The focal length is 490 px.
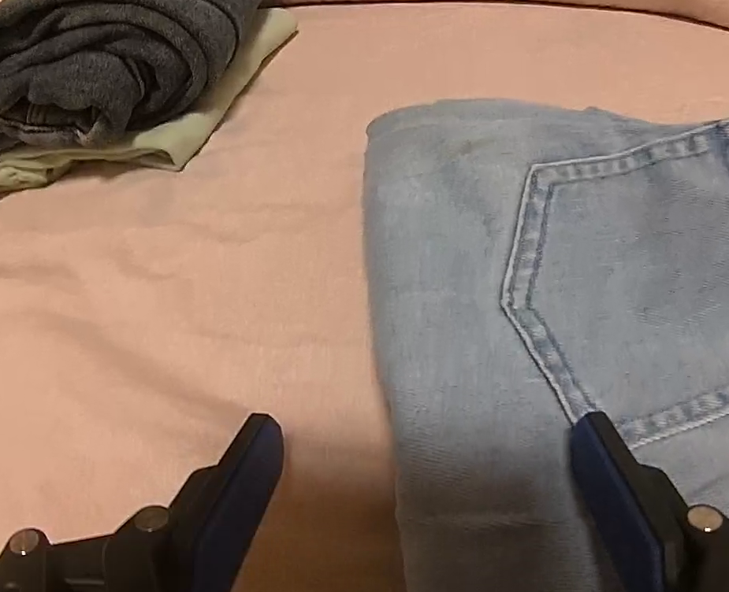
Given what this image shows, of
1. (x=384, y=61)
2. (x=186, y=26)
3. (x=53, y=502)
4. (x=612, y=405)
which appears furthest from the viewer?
(x=384, y=61)

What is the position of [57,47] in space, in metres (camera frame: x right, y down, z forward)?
(-0.160, -0.123, 0.189)

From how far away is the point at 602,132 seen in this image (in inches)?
5.86

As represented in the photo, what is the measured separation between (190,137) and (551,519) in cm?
23.3

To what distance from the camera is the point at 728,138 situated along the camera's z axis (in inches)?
4.82

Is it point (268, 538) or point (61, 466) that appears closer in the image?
point (268, 538)

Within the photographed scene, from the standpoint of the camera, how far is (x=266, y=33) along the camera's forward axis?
29.0 centimetres

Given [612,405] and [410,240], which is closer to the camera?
[612,405]

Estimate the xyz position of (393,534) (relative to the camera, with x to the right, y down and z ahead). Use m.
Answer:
(0.006, 0.061, 0.115)

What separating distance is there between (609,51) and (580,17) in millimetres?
63

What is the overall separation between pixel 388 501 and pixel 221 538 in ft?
0.174

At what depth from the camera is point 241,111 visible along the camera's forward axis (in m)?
0.260

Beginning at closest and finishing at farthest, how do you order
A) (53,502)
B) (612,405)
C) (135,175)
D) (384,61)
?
(612,405) < (53,502) < (135,175) < (384,61)

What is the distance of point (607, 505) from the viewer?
0.081m

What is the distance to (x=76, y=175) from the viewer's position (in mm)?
250

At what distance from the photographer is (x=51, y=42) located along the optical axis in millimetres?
189

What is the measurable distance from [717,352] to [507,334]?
6.1 cm

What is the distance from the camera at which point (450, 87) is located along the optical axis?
249 millimetres

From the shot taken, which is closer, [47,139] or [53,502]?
[53,502]

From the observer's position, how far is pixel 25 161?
24.2 cm

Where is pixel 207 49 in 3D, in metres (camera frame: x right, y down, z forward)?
(-0.083, -0.123, 0.217)

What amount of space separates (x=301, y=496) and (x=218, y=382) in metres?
0.048

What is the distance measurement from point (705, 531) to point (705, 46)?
1.230 ft
